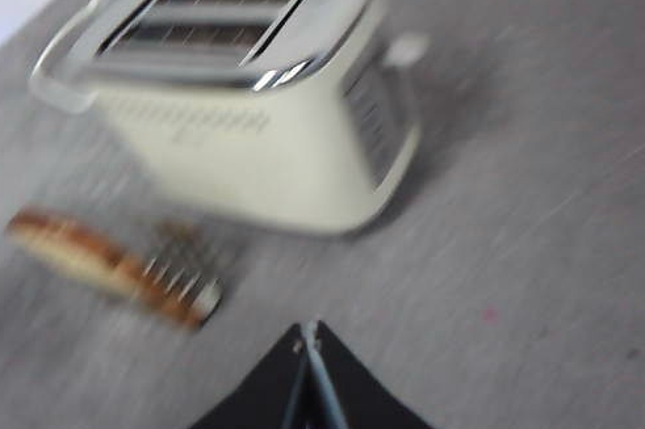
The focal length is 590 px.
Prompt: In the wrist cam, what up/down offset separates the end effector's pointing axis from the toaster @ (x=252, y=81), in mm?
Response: 20 millimeters up

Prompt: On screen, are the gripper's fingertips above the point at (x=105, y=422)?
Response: yes

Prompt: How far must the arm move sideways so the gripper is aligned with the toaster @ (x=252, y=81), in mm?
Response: 36 millimeters left

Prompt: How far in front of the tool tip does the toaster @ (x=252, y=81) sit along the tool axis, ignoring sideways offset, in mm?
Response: roughly 281 millimeters

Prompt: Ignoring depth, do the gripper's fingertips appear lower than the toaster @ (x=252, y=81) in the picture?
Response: yes

